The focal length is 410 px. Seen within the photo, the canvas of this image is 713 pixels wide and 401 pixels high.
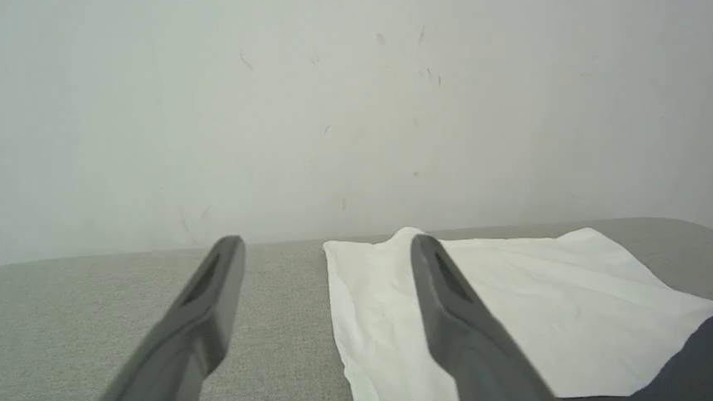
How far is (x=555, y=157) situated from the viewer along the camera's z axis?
75.0 cm

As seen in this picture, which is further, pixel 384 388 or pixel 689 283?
pixel 689 283

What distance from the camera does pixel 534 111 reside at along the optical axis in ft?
2.315

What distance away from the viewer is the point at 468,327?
7.7 centimetres

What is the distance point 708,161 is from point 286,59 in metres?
0.847

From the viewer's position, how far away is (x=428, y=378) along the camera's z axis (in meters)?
0.305

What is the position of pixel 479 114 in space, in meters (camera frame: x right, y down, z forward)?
(0.204, -0.143, 0.689)

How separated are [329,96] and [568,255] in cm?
39.1

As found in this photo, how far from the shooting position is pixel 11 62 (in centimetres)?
53.0

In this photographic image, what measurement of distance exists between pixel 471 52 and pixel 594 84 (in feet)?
0.779

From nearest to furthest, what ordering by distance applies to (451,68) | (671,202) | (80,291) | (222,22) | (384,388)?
1. (384,388)
2. (80,291)
3. (222,22)
4. (451,68)
5. (671,202)

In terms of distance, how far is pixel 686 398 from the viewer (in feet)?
0.827

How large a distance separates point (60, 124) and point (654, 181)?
1.045 metres

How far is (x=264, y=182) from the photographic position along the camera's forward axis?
2.179 ft

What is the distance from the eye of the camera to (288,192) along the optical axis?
0.679 meters

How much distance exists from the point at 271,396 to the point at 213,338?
0.781 ft

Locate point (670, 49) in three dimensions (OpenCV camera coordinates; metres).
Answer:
(0.546, -0.263, 0.710)

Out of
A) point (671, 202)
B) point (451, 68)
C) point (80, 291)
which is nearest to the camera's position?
point (80, 291)

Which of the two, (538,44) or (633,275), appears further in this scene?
(538,44)

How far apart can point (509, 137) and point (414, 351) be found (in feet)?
1.641

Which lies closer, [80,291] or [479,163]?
[80,291]

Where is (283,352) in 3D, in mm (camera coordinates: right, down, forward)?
(-59, 121, 329)

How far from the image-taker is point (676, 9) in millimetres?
683
